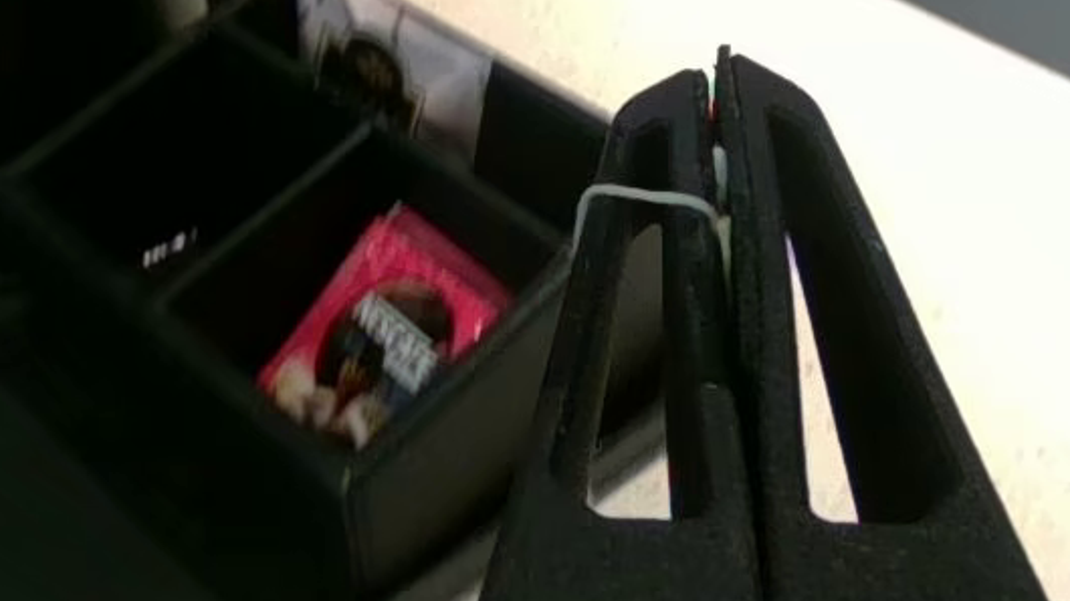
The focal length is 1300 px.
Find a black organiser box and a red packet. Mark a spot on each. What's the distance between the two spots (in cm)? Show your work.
Black organiser box: pixel (194, 198), depth: about 43.2 cm
Red packet: pixel (410, 303), depth: about 35.7 cm
Offset in the image plane: about 8.8 cm
Depth offset = 43.2 - 35.7 = 7.5 cm
Straight-line distance = sqrt(offset in the image plane^2 + depth offset^2) = sqrt(8.8^2 + 7.5^2) = 11.6 cm
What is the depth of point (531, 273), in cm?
34.4
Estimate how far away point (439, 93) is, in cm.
38.7
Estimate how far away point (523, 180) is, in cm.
38.2
